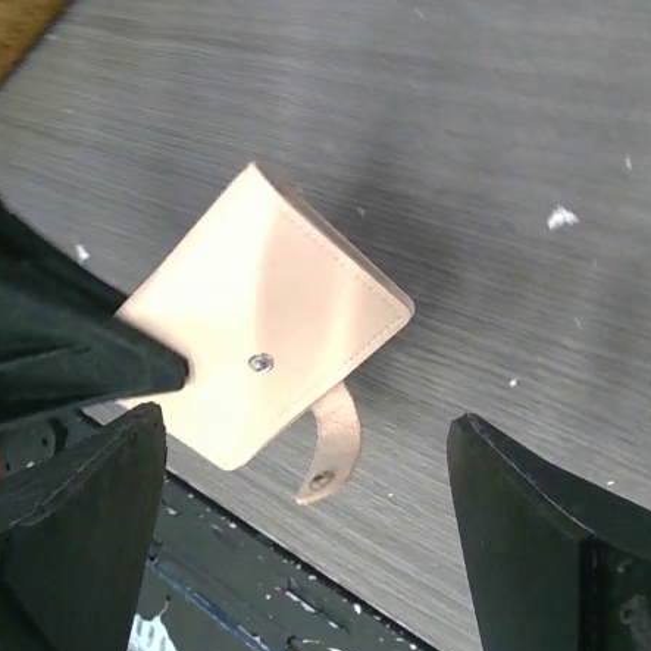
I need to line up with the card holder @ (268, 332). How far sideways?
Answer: 0.6 in to the left.
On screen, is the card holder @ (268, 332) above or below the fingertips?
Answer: Above.
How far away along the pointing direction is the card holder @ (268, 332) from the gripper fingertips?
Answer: ~2.5 in.
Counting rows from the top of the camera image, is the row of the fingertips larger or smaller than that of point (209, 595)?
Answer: Smaller.
